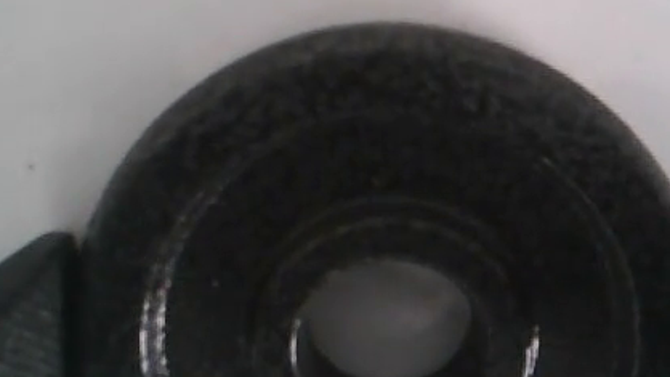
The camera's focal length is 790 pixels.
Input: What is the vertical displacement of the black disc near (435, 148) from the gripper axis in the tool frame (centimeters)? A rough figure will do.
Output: Up: 3cm.
